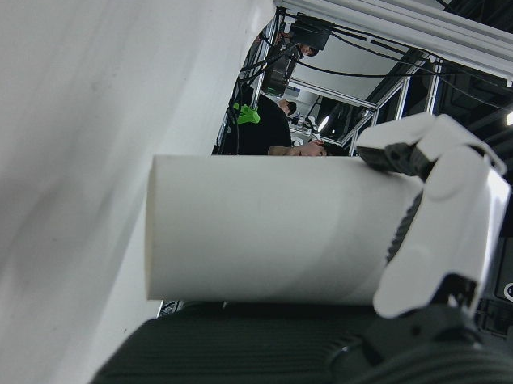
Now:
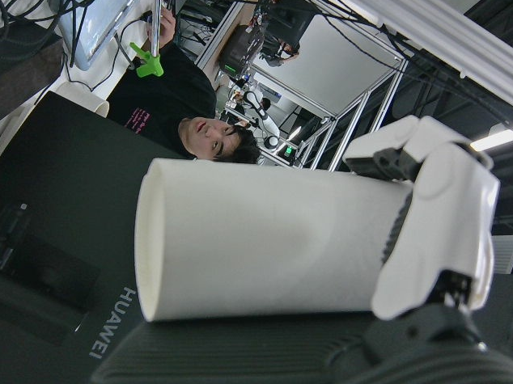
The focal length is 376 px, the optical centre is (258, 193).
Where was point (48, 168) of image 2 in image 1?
hidden
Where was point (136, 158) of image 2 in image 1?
hidden
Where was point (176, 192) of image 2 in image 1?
moved
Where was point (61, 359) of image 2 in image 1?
out of view
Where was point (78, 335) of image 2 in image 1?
out of view
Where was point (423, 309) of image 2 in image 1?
on the gripper
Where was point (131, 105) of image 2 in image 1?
hidden
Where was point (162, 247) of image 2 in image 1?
moved
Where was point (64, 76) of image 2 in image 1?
hidden
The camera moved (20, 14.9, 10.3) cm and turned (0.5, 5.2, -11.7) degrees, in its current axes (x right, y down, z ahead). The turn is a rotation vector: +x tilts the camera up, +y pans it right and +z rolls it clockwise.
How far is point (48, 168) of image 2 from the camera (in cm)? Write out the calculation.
In image 1: hidden, so can't triangulate
Estimated depth ≈ 56.4 cm
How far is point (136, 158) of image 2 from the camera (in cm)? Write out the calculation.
In image 1: hidden, so can't triangulate
Estimated depth ≈ 58.2 cm
